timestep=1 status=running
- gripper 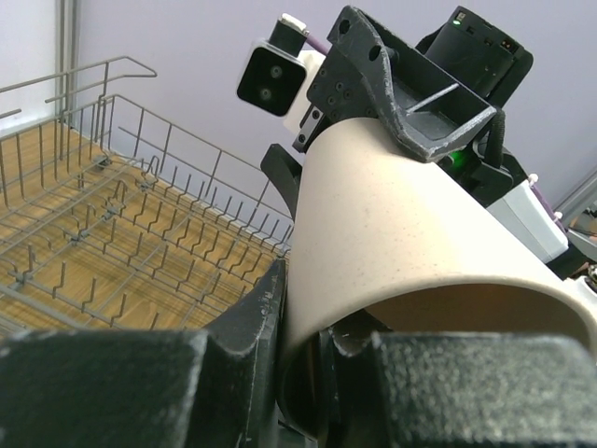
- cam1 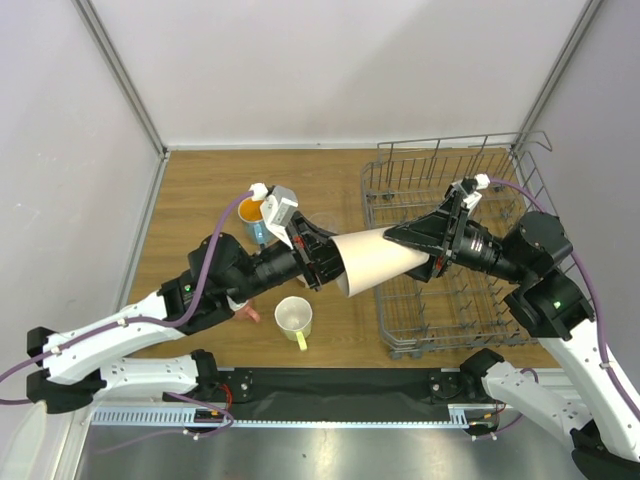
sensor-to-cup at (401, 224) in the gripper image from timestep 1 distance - 3.8 in
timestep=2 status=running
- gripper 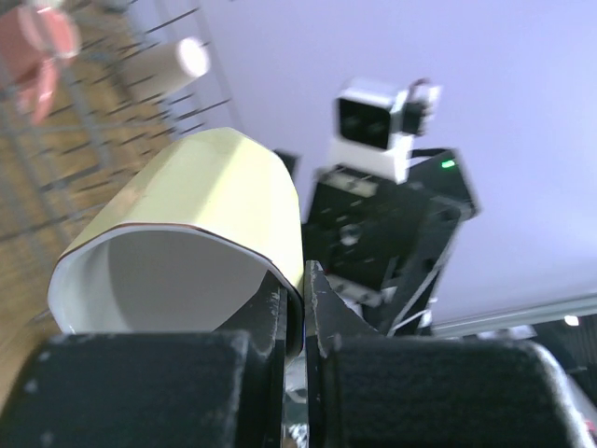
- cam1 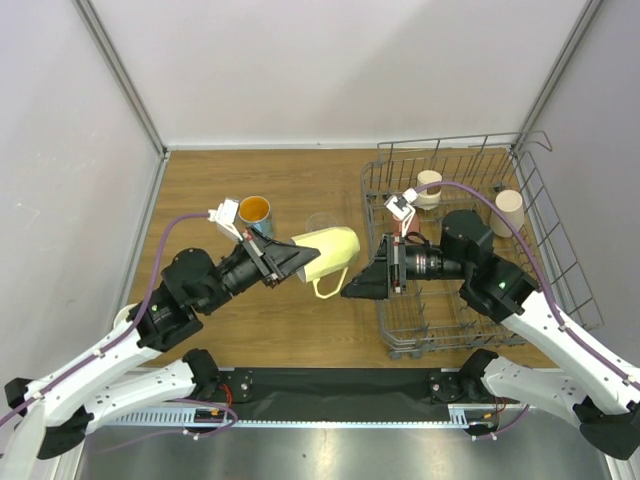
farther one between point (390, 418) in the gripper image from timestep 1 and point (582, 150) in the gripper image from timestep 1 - Point (582, 150) in the gripper image from timestep 1
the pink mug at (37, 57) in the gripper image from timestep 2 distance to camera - 13.8 in
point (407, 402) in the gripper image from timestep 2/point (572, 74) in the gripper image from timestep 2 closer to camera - Point (407, 402) in the gripper image from timestep 2
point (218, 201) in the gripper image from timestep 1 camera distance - 31.8 in
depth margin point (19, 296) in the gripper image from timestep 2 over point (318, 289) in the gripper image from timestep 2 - 11.4 in
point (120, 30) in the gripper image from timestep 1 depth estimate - 28.7 in
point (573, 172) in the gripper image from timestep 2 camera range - 26.2 in
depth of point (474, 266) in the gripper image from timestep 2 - 29.4 in
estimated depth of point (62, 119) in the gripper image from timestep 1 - 31.5 in
